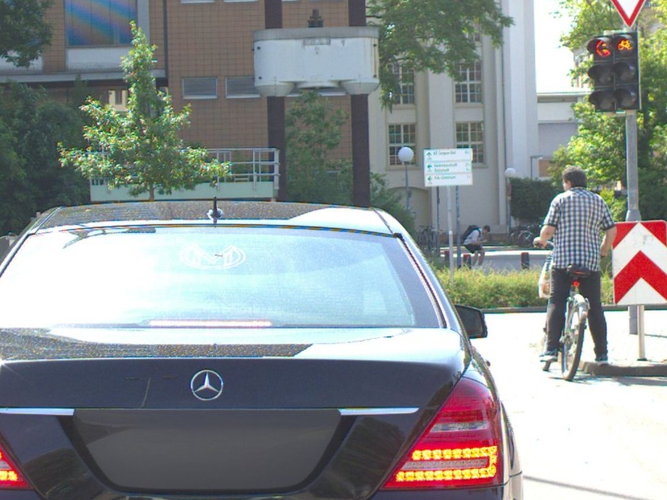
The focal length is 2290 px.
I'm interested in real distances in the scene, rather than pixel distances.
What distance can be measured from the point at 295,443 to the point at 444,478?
0.41 meters

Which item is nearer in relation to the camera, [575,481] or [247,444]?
[247,444]

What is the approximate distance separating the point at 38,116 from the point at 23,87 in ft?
15.1

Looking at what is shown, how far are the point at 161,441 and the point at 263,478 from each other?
29 cm

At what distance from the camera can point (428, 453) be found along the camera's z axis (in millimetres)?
6053

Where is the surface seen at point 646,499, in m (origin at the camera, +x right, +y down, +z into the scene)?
(1.64, 1.30, 12.03)

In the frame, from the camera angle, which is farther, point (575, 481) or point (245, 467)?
point (575, 481)

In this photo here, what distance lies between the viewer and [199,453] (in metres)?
5.98

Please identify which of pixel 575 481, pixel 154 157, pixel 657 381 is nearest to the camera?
pixel 575 481

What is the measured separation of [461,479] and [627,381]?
14047 millimetres

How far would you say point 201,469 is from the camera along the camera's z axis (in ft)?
19.1

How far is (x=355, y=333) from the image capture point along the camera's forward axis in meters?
6.63

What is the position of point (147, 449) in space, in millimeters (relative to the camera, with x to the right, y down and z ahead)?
(-494, 527, 6072)

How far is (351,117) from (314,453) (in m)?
69.0

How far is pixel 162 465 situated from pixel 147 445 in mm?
93

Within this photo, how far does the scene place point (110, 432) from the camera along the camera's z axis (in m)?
6.02

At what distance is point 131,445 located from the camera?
603 cm

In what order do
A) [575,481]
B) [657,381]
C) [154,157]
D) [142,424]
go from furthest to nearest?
[154,157] → [657,381] → [575,481] → [142,424]

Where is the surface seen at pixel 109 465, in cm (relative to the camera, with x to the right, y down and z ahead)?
(-59, 56, 600)

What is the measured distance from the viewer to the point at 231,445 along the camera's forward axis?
6.03m

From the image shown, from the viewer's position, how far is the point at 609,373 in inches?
813

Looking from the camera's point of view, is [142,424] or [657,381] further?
[657,381]

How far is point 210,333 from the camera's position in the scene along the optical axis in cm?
650
